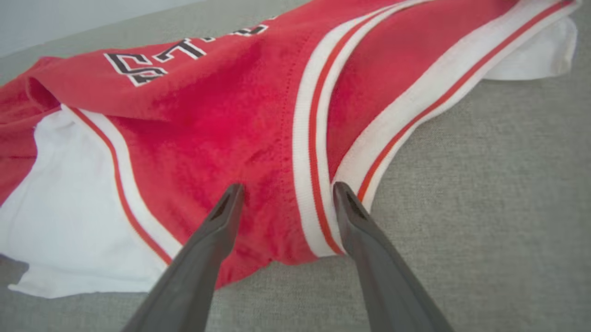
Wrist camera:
**How far away from the viewer does pixel (x=268, y=265) sit? Roughly is fine.**
5 in

**Which is more close to camera, pixel (x=204, y=21) or pixel (x=402, y=222)?**
pixel (x=402, y=222)

**Note to self: check how much farther pixel (x=103, y=140) is from the camera than pixel (x=449, y=231). Roughly is fine.**
1 in

